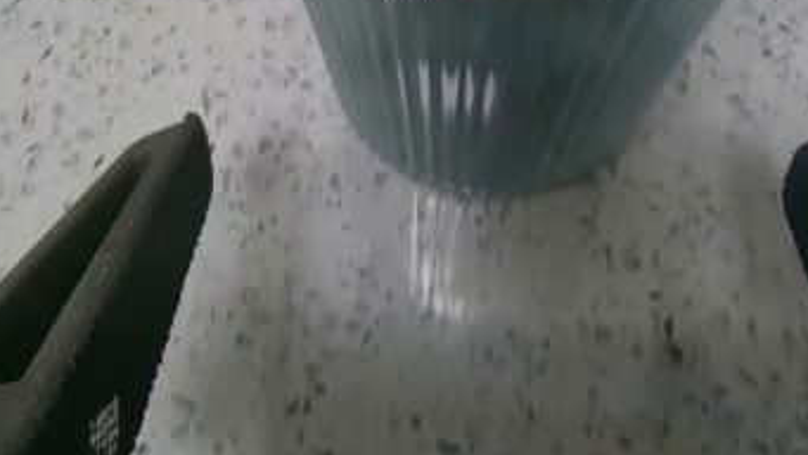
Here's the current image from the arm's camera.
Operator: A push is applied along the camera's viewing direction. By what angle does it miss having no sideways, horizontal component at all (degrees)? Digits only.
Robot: 21
